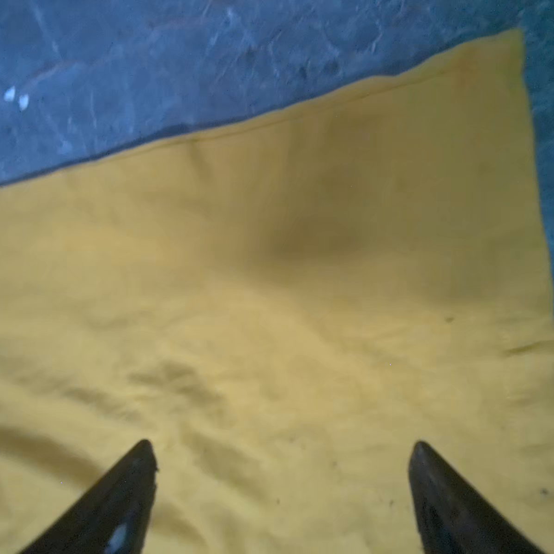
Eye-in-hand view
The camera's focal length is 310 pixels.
The cloth at (267, 293) is the target. How far do I shift sideways and vertically to align? Answer in a sentence.
Answer:
The move is 0.012 meters left and 0.016 meters up.
In this picture, how far from the camera is the cloth at (267, 293)? Tell me briefly.
Answer:
Roughly 0.147 meters from the viewpoint.
